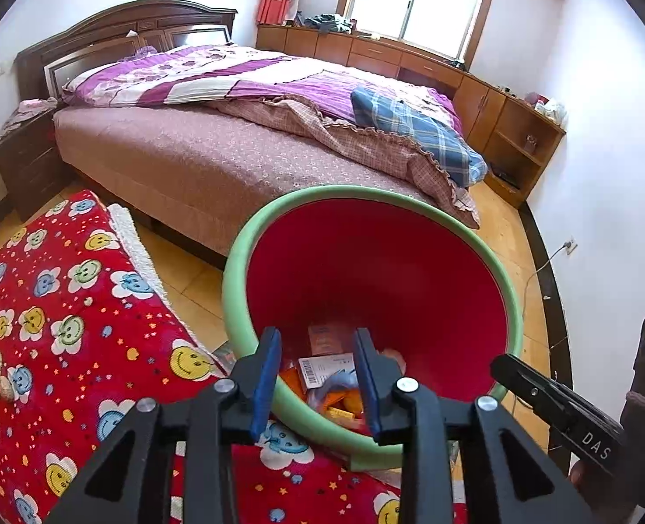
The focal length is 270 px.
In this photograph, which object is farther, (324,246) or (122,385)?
(324,246)

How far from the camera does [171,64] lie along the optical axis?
1.106 metres

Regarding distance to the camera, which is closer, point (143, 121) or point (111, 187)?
point (143, 121)

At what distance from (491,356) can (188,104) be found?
102.3cm

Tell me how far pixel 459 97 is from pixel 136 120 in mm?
2548

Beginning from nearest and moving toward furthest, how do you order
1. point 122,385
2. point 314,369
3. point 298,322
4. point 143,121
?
point 122,385 < point 314,369 < point 298,322 < point 143,121

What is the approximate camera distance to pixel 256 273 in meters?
0.205

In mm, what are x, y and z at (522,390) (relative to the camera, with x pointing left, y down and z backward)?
(-123, 78, -116)

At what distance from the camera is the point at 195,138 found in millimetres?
578

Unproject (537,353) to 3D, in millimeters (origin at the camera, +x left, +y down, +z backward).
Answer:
(-946, 399, -850)

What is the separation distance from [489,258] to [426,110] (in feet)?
3.454

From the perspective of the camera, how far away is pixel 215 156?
0.543 metres

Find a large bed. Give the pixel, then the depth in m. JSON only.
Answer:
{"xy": [236, 152], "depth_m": 0.550}

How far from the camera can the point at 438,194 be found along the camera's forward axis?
0.494 m

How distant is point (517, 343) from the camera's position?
0.553ft

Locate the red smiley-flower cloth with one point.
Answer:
(61, 327)

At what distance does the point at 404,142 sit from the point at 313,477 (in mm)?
542

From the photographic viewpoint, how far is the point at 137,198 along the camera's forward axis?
74.0cm

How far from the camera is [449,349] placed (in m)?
0.264

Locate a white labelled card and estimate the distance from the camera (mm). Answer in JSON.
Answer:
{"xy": [328, 368], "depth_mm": 340}
